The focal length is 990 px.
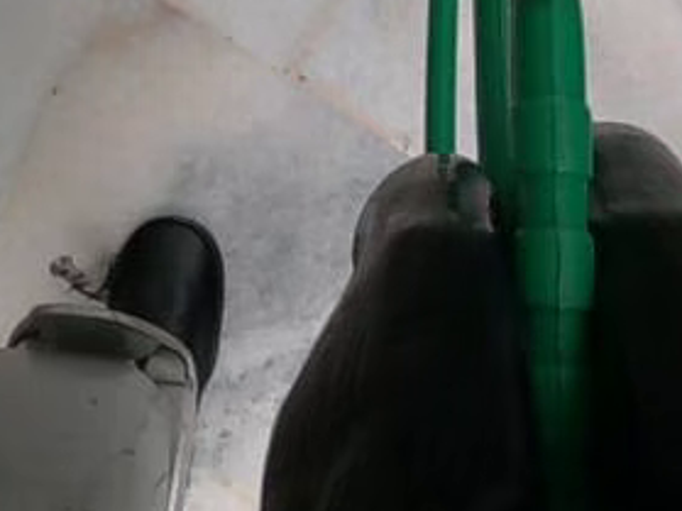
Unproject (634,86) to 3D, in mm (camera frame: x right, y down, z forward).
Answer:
(188, -108, 624)

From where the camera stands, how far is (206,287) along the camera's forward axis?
608 mm

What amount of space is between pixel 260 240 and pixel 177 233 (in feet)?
0.171

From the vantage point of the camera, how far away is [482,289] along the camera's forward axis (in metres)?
0.065

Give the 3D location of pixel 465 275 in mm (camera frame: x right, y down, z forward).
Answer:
(8, 1, 66)

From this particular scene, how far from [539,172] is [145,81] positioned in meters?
0.564

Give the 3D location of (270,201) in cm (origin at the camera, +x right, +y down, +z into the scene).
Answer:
(-4.4, -3.5, 62.3)

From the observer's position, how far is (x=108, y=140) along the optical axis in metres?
0.612

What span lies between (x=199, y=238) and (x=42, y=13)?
166 millimetres

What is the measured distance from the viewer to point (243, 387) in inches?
25.08

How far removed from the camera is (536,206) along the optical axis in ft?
0.228

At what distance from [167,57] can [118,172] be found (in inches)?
3.03

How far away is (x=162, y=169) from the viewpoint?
0.616 metres

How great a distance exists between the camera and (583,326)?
0.221 feet

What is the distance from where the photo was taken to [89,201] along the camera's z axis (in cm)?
61.6

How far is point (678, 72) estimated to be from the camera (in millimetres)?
625
